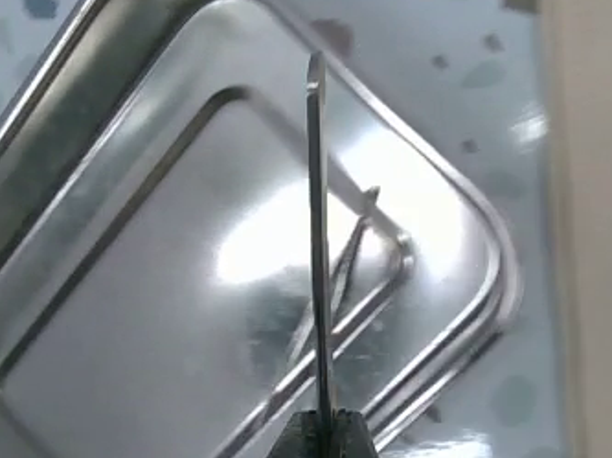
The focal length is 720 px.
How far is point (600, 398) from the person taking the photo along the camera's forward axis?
0.225 metres

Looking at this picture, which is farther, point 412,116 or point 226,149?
point 226,149

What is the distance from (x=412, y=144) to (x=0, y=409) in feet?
0.671

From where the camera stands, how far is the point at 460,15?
23.7cm

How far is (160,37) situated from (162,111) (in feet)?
0.084

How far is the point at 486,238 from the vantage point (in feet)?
0.783

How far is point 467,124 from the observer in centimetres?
23.8

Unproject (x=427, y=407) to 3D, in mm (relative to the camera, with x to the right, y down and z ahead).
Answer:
(43, 64, 250)

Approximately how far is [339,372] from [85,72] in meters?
0.141

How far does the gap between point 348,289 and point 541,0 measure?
4.46 inches

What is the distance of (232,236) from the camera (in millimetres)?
267

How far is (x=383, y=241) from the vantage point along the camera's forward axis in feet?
0.817

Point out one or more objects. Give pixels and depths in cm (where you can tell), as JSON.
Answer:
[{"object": "thin metal strip", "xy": [317, 223]}, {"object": "shiny rectangular metal tray", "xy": [13, 389], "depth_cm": 30.3}]

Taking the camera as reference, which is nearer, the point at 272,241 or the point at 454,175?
the point at 454,175

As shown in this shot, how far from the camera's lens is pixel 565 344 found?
228mm

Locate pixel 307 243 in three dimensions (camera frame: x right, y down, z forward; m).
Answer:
(0.001, 0.006, 0.258)

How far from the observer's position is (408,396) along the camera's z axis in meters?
0.251

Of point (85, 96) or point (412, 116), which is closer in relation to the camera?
point (412, 116)
